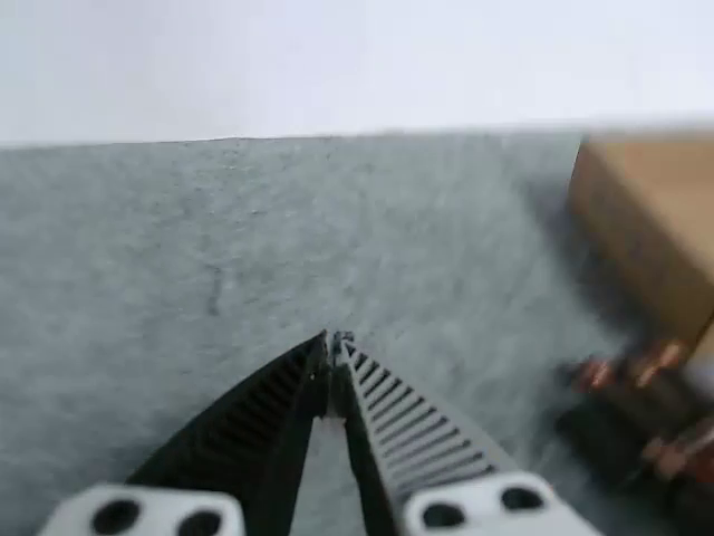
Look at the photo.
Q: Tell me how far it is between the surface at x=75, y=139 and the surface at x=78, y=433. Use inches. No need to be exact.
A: 13in
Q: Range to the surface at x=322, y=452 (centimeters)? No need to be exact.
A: 22cm
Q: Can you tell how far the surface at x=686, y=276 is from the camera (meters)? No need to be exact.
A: 0.24m
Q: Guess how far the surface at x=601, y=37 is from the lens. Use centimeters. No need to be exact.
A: 41cm
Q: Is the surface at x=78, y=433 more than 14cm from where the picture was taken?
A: Yes
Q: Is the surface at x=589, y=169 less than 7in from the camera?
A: No
